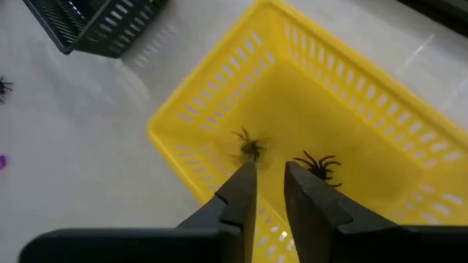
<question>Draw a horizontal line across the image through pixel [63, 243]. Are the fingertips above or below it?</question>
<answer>In the image, the fingertips are above pixel [63, 243].</answer>
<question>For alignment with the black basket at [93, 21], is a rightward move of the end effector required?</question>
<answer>No.</answer>
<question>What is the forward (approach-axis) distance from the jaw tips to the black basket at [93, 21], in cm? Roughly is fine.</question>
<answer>To be level with the black basket at [93, 21], the gripper must still advance 12 cm.</answer>
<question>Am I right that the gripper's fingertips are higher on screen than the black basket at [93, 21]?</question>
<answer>No.</answer>
